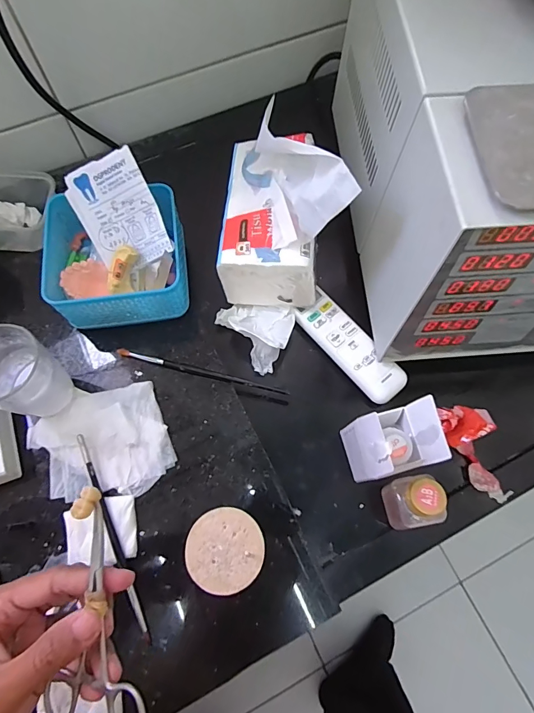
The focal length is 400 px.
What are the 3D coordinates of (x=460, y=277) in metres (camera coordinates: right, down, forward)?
(0.151, -0.062, 0.310)

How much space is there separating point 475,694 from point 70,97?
59.59 inches

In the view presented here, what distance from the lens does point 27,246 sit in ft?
1.586

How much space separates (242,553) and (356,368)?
210 millimetres

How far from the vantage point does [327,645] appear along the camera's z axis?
100.3cm

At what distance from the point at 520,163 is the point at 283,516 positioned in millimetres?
326

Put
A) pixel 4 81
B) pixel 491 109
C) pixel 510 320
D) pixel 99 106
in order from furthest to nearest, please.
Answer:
1. pixel 4 81
2. pixel 99 106
3. pixel 510 320
4. pixel 491 109

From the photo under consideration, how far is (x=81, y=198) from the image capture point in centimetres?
40.1

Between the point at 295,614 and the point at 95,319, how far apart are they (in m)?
0.337

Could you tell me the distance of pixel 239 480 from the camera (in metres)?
0.381

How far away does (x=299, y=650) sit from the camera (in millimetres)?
1003

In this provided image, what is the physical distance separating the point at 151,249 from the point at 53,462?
22.9 centimetres

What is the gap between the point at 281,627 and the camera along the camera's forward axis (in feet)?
1.114

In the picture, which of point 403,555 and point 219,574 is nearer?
point 219,574

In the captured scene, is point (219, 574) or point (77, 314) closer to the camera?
point (219, 574)

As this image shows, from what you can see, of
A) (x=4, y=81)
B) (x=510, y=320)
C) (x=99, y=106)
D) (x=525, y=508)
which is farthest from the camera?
(x=525, y=508)

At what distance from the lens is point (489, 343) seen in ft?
1.327

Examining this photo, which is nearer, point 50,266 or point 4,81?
point 50,266

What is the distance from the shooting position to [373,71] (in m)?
0.369

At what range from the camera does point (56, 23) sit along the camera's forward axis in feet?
1.355

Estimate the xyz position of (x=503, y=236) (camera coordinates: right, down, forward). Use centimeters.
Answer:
(16.4, -8.4, 27.7)

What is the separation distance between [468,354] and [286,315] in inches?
7.65

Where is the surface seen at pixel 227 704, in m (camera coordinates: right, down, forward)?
(-0.094, 0.828, 0.950)
